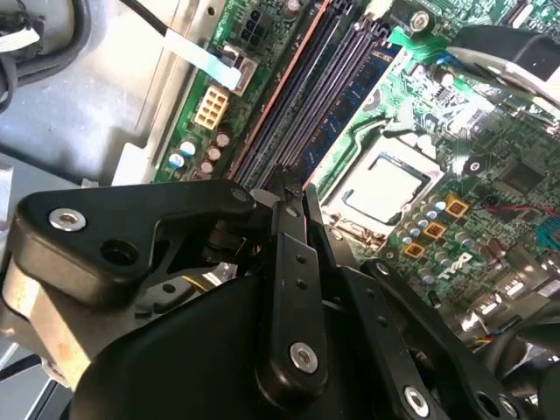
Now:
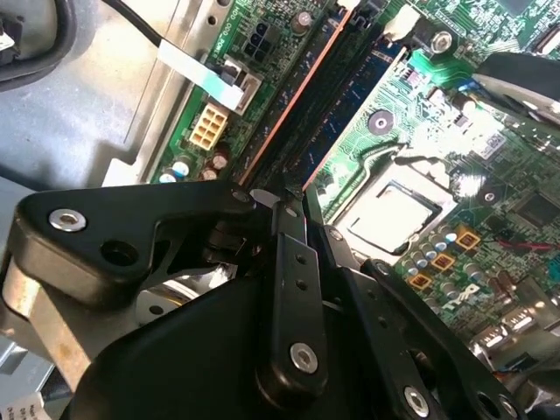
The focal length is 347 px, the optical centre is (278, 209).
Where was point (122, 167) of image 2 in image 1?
[135, 151]
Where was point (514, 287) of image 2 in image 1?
[503, 252]
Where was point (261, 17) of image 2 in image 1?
[254, 6]
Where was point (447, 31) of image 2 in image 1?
[424, 11]
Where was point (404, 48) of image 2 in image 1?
[384, 27]
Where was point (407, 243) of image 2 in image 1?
[400, 213]
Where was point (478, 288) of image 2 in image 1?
[470, 256]
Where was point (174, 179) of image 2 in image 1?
[182, 160]
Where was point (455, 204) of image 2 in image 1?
[443, 174]
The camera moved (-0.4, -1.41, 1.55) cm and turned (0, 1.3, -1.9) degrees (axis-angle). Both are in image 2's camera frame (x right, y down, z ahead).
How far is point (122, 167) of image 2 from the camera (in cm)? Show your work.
Match in image 1: (135, 151)
Lens distortion: small
Corrected for the turn = (135, 151) rotated by (0, -1.3, 1.9) degrees = (128, 146)
Shift in y = 146 - 167 = -21 px
Pixels from centre = 146 - 209 = -63 px
Depth = (focal length * move down - pixels from centre * move ahead) / shift = (347 * (-1.41) - (-63) * 1.55) / (-21) = (-489.27 - (-97.65)) / (-21) = -391.62 / (-21) = 18.6 cm
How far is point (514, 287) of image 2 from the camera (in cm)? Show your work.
Match in image 1: (503, 252)
Lens distortion: small
Corrected for the turn = (503, 252) rotated by (0, -1.3, 1.9) degrees = (490, 259)
Shift in y = 259 - 287 = -28 px
Pixels from centre = 259 - 209 = 50 px
Depth = (focal length * move down - pixels from centre * move ahead) / shift = (347 * (-1.41) - 50 * 1.55) / (-28) = (-489.27 - 77.5) / (-28) = -566.77 / (-28) = 20.2 cm
